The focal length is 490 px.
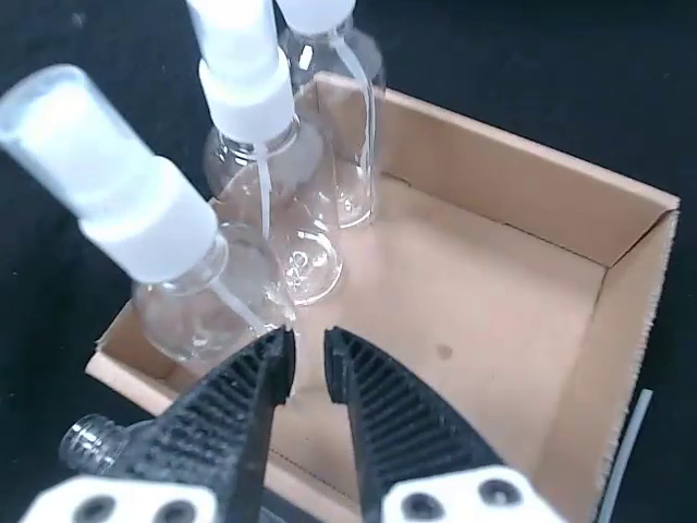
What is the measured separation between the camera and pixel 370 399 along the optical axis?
4.11 inches

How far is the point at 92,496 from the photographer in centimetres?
7.5

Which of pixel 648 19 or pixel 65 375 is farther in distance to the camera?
pixel 648 19

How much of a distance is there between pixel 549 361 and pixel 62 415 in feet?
0.794

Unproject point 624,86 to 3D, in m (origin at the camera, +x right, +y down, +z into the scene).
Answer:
(0.176, -0.107, 0.310)

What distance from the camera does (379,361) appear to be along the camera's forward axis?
0.116 meters

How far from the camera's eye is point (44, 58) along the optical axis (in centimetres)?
33.0

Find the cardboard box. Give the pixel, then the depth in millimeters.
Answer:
[512,185], 258 millimeters

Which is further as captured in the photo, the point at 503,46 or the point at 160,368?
the point at 503,46

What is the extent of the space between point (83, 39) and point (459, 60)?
251mm

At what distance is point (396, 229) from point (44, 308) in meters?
0.195

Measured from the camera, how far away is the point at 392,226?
286 millimetres

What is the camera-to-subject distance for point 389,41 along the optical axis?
331 millimetres

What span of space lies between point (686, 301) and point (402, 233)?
0.149m

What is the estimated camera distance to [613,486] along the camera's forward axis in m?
0.221

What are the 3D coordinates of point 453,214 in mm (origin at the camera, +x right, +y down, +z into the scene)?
(65, -26, 288)

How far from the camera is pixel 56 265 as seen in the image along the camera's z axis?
272 mm
